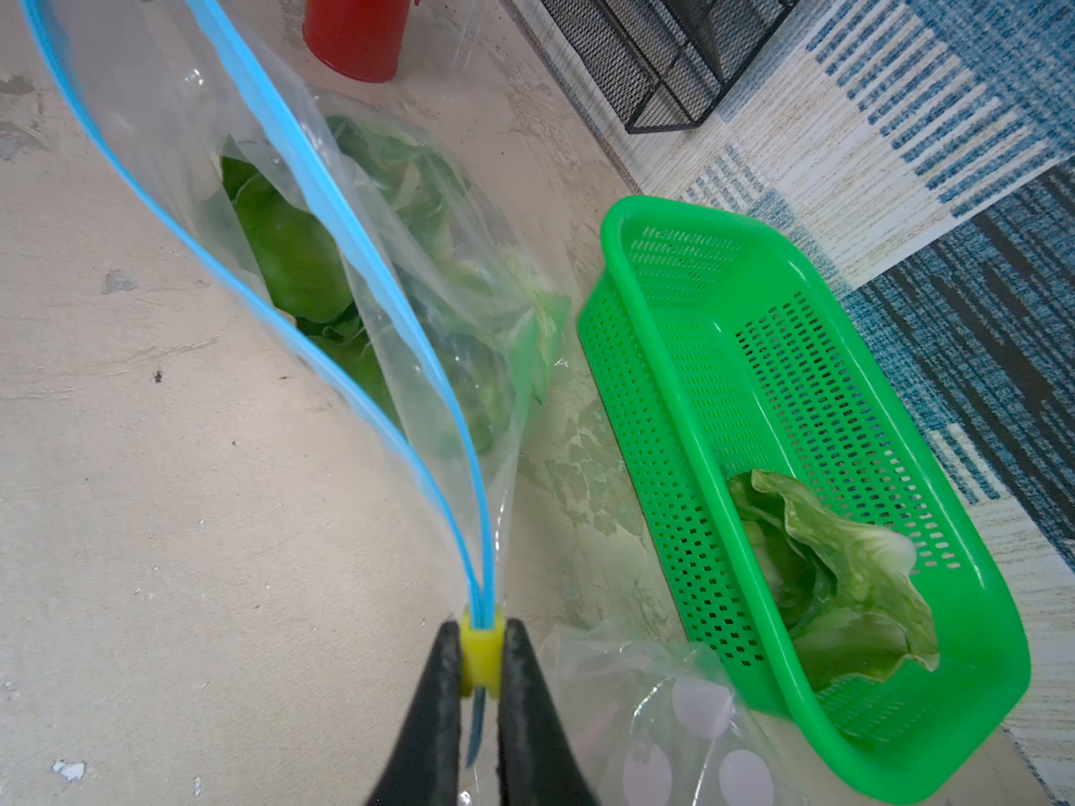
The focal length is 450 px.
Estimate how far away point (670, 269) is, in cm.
43.2
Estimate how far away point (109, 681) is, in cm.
19.8
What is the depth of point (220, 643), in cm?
21.8
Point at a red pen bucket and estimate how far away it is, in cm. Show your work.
Location: (351, 29)
Edges: (306, 41), (401, 41)
Size in the image = 401 − 306 = 95 px
Physical size ≈ 8.9 cm
Distance from the camera = focal length × physical size / size in the image = 450 × 8.9 / 95 = 42.2 cm
